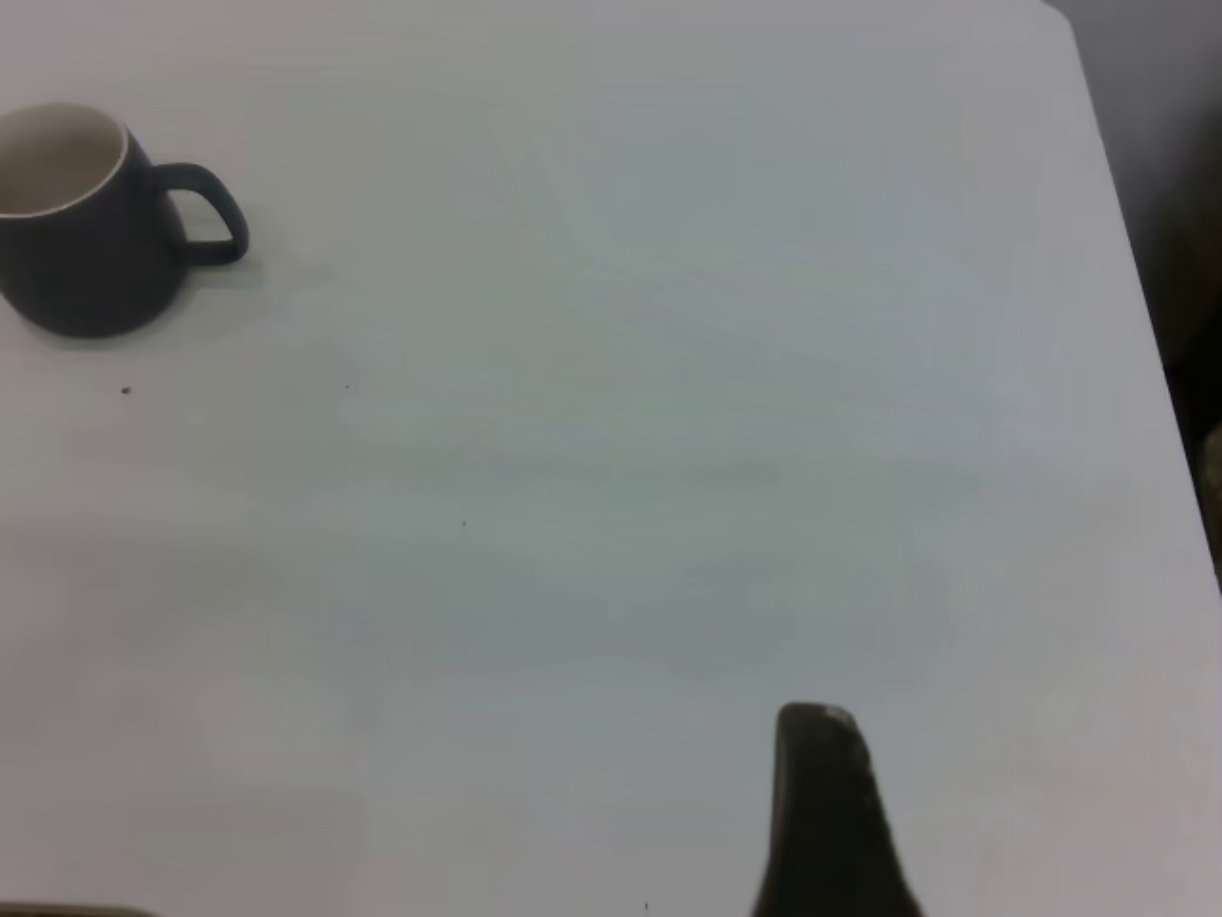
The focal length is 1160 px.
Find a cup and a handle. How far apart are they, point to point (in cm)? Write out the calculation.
Cup: pixel (96, 249), depth: about 54.1 cm
Handle: pixel (176, 176), depth: about 56.2 cm
Offset in the image plane: about 4.9 cm
Depth offset = 56.2 - 54.1 = 2.1 cm
Total distance = sqrt(offset in the image plane^2 + depth offset^2) = sqrt(4.9^2 + 2.1^2) = 5.3 cm
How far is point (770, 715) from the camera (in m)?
0.49
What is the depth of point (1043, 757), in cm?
47.8
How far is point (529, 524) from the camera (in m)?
0.54
